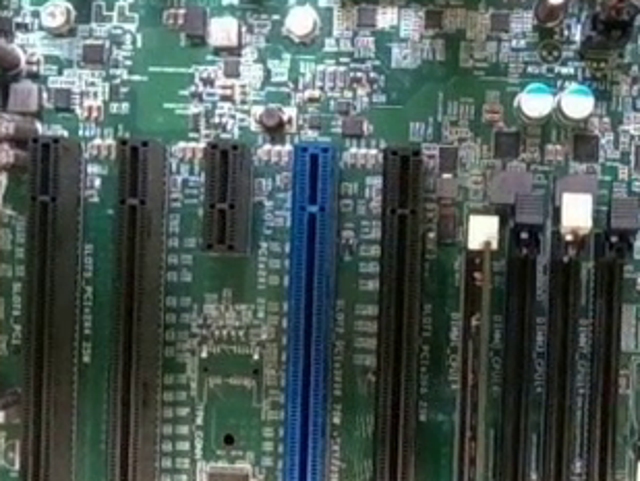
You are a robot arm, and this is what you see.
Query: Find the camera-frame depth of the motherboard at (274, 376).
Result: The depth is 197 mm.
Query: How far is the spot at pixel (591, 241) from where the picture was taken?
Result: It's roughly 185 mm from the lens.
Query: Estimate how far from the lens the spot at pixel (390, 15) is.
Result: 196 mm, roughly.
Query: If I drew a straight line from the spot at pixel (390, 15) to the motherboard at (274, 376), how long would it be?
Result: About 90 mm, straight-line.
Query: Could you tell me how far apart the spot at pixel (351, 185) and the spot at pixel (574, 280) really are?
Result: About 57 mm.
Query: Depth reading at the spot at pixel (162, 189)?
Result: That's 199 mm.
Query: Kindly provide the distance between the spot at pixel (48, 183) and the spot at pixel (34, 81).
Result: Close to 27 mm.
